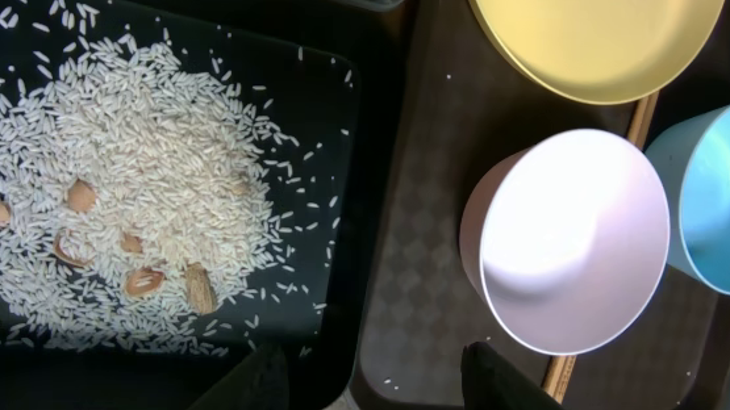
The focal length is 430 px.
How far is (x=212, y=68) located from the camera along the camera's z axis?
0.208 m

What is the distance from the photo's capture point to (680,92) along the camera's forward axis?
284 millimetres

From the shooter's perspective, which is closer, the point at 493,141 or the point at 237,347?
the point at 237,347

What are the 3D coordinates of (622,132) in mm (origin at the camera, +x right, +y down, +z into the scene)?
(169, -48, 277)

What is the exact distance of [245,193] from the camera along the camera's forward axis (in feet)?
0.708

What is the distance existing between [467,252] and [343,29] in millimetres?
131

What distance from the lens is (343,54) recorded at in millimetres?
221

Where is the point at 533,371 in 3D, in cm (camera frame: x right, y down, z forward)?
(11.2, 11.1, 27.8)

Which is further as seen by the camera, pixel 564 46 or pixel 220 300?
pixel 564 46

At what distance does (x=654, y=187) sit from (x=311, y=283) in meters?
0.195

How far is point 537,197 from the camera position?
0.257m

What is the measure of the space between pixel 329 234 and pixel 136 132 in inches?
4.15

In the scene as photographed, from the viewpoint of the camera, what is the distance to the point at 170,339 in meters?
0.216

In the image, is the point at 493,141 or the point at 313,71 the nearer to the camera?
the point at 313,71

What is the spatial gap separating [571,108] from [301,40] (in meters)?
0.169

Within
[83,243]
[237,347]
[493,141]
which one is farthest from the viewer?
[493,141]

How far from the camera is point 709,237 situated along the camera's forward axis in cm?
29.3

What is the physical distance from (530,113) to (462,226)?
0.082 metres

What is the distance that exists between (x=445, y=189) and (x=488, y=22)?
9.3 centimetres

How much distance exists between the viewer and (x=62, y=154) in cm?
19.4

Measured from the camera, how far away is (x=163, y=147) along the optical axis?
202 millimetres

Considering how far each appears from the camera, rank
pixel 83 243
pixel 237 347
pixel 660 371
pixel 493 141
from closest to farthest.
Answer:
pixel 83 243
pixel 237 347
pixel 493 141
pixel 660 371

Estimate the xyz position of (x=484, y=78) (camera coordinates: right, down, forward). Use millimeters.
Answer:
(69, -73, 247)
